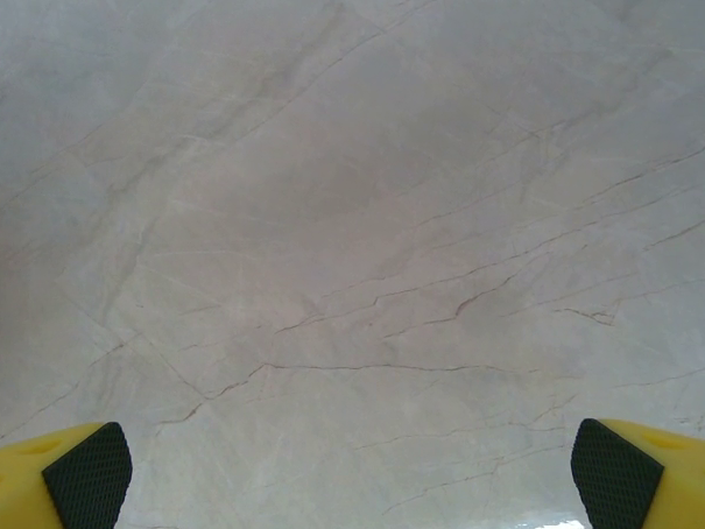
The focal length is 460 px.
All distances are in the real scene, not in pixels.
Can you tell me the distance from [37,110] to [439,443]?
0.937 feet

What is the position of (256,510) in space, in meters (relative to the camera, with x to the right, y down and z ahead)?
(-0.044, 0.114, 0.207)

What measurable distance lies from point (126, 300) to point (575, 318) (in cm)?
21.3

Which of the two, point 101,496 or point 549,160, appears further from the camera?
point 549,160

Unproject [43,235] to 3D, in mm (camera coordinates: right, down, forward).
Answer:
(-176, -16, 255)

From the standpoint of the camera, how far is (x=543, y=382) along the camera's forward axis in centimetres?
18.0

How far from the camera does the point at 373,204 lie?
205mm

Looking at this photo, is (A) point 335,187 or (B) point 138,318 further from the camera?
(B) point 138,318

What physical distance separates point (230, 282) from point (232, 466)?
0.286 feet

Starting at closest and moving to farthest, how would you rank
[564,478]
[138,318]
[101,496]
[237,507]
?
[101,496] < [564,478] < [237,507] < [138,318]

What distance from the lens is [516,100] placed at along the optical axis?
192 millimetres

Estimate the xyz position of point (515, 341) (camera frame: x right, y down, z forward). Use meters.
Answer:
(0.065, 0.031, 0.184)

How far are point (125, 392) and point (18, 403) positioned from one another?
0.075 meters

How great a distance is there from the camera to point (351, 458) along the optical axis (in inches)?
7.77

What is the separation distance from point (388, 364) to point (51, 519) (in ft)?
0.466

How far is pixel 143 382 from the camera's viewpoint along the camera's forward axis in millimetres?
229

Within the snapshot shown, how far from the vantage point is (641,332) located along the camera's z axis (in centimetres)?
17.2

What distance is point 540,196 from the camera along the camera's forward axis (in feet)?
0.611

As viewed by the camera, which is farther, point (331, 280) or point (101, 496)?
point (331, 280)

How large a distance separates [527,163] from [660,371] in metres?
0.093

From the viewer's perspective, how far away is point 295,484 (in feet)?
0.667

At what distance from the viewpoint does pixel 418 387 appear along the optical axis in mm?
193

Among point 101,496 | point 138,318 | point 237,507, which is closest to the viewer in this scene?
point 101,496
